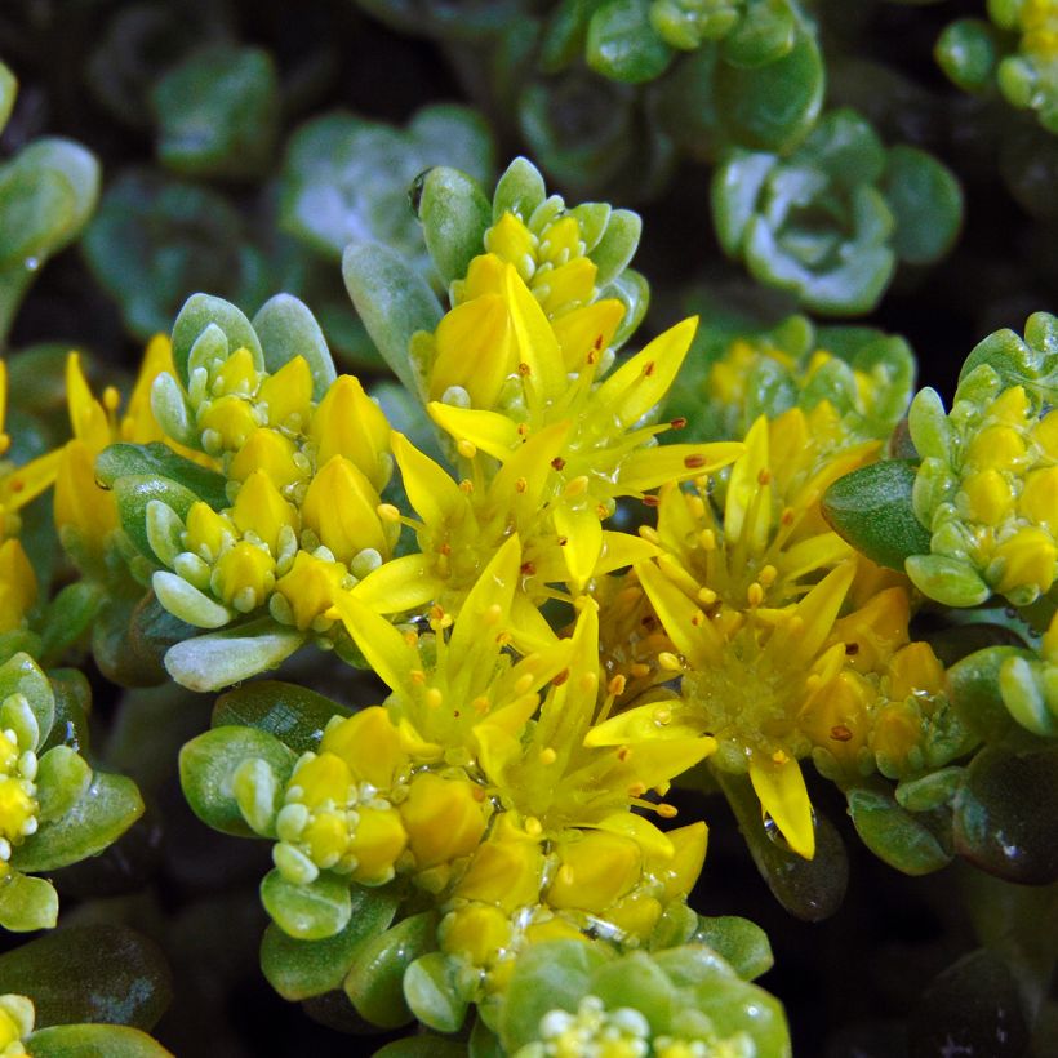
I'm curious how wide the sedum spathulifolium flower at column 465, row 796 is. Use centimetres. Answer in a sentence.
To fit around the sedum spathulifolium flower at column 465, row 796, the fingers should spread 3.4 cm.
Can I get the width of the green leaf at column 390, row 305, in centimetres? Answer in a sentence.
The width of the green leaf at column 390, row 305 is 0.6 cm.
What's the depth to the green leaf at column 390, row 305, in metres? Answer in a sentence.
The green leaf at column 390, row 305 has a depth from the camera of 0.170 m.
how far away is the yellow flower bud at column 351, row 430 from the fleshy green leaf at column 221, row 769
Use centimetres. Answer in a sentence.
The segment joining the fleshy green leaf at column 221, row 769 and the yellow flower bud at column 351, row 430 has a length of 2.6 cm.
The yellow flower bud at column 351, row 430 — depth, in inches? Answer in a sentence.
The depth of the yellow flower bud at column 351, row 430 is 6.4 in.
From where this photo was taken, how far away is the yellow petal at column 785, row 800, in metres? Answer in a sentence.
The camera is separated from the yellow petal at column 785, row 800 by 0.159 m.
